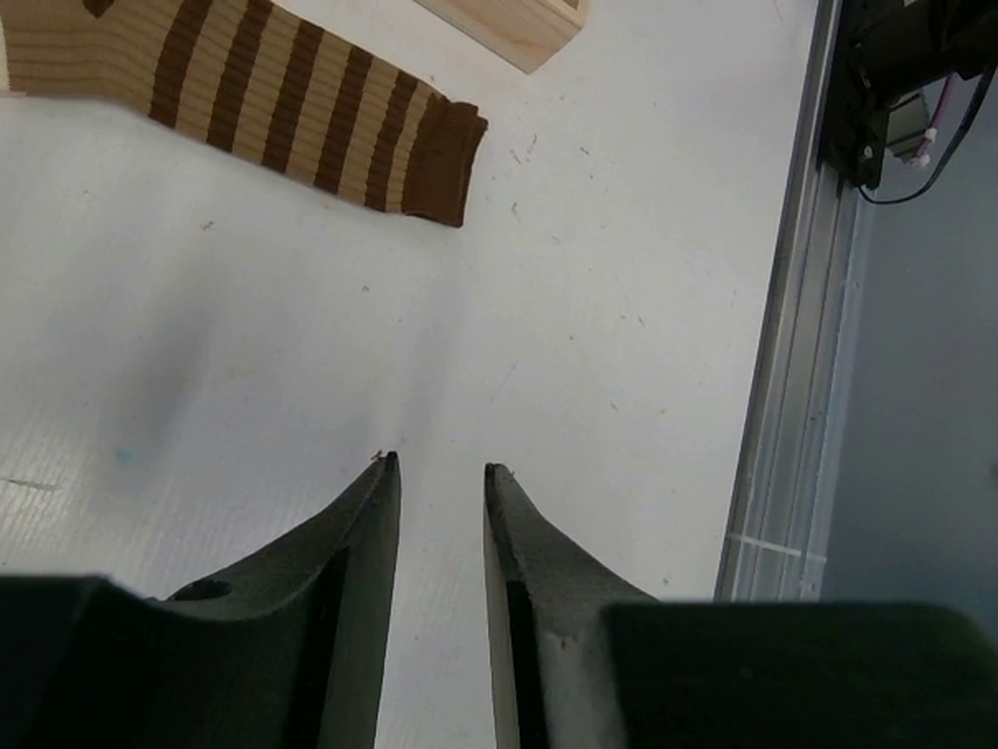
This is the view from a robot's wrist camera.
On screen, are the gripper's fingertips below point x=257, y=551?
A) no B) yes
A) no
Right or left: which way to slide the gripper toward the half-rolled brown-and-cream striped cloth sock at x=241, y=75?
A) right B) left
B) left
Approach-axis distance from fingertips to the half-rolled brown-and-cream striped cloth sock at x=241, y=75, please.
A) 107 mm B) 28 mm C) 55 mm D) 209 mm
D) 209 mm
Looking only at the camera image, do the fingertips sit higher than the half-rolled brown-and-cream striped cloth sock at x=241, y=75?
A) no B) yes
A) no
